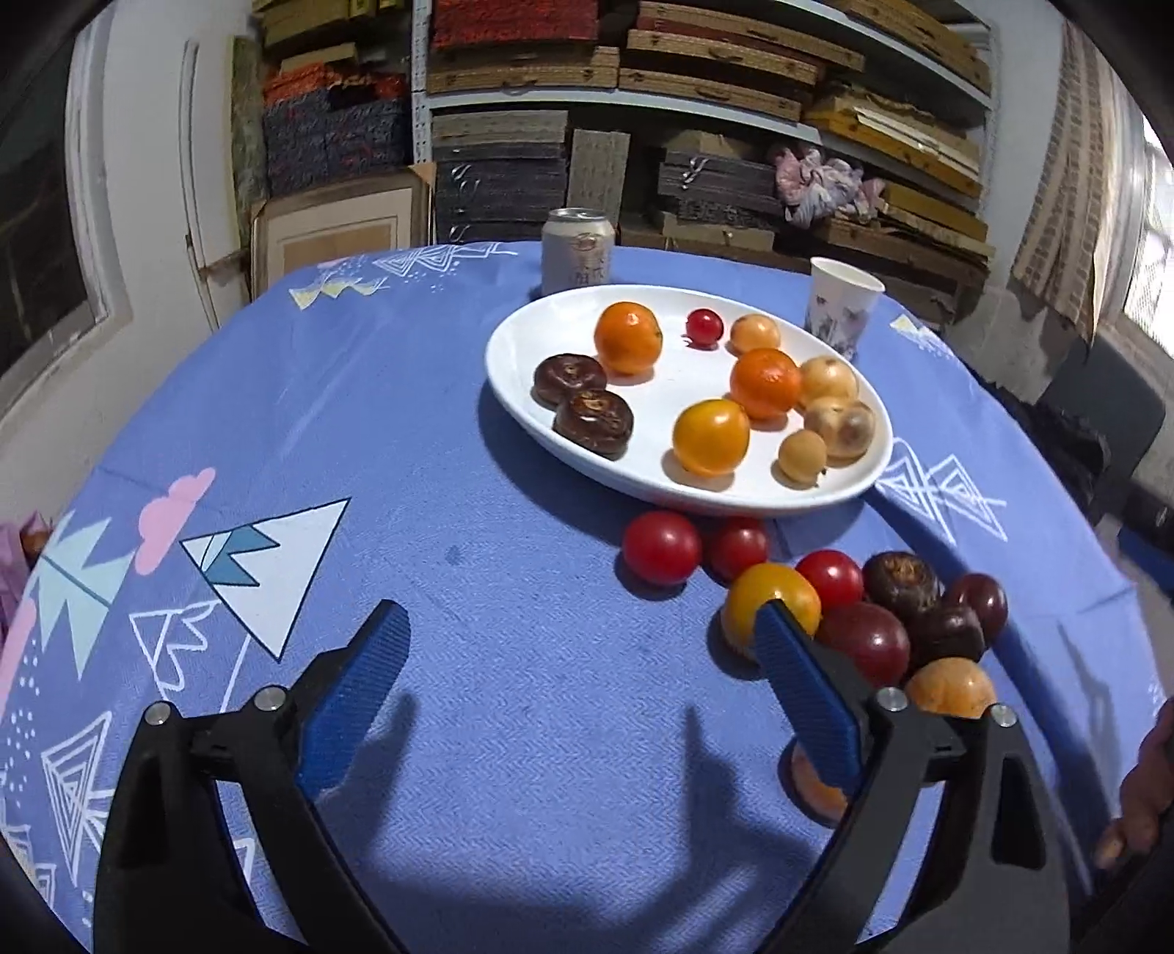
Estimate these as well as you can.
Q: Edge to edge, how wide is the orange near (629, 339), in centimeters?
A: about 4.3 cm
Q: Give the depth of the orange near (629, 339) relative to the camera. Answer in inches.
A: about 10.4 in
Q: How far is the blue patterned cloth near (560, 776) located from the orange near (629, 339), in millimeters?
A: about 233 mm
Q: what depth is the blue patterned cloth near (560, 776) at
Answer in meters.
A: about 0.126 m
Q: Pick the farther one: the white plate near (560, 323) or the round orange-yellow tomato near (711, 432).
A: the white plate
